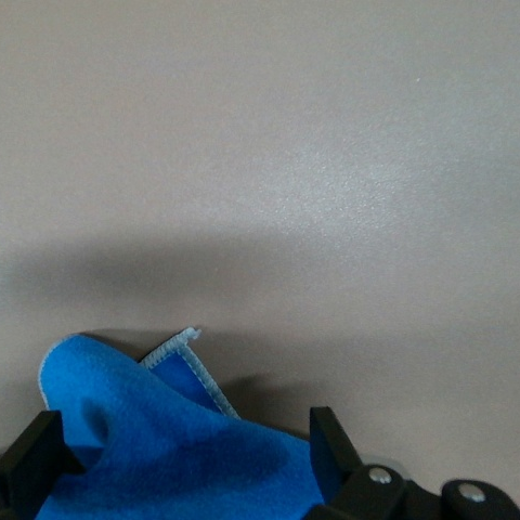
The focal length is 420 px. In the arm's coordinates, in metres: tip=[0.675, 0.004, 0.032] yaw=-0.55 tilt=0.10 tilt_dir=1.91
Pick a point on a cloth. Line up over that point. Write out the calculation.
Cloth: at (171, 443)
Going straight down, the gripper lands at: (188, 414)
Error right in the image ≈ -0.005 m
Error up in the image ≈ -0.008 m
Image right, in the arm's axes = (cos(yaw), sin(yaw)) = (cos(-0.55), sin(-0.55)) = (0.853, -0.523)
Image up, in the arm's axes = (-sin(yaw), cos(yaw)) = (0.523, 0.853)
Move = error right × image right + error up × image up = -0.005 × (0.853, -0.523) + (-0.008) × (0.523, 0.853) = (-0.008, -0.004) m
Goal = tip + move = (0.675, 0.004) + (-0.008, -0.004) = (0.667, 0.000) m
Length of the move = √((-0.008)² + (-0.004)²) = 0.009 m
Already lined up (within 0.02 m)? 0.009 < 0.02, so yes
